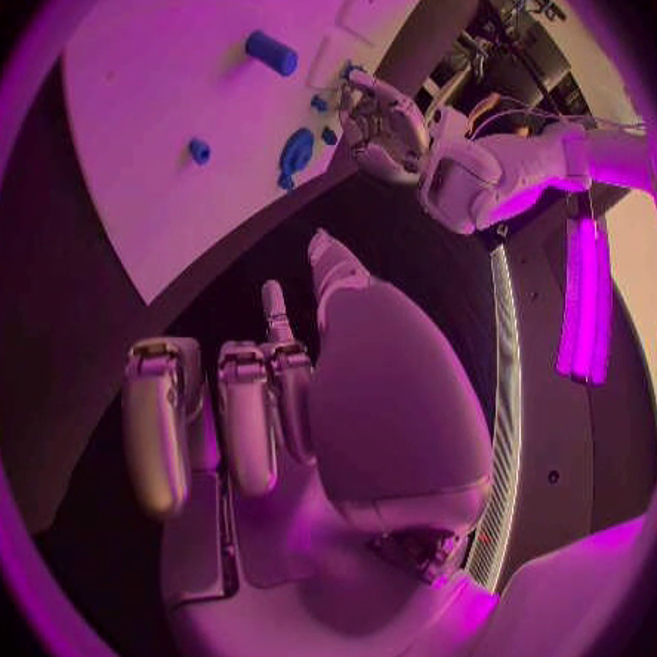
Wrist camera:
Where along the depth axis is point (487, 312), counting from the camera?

Point (487, 312) sits about 1.513 metres away.

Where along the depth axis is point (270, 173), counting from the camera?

Point (270, 173) sits about 0.233 metres away.

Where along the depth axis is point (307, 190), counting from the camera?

Point (307, 190) sits about 0.395 metres away.

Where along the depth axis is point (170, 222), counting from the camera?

Point (170, 222) sits about 0.137 metres away.

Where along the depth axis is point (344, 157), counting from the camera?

Point (344, 157) sits about 0.426 metres away.

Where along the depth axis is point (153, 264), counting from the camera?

Point (153, 264) sits about 0.148 metres away.

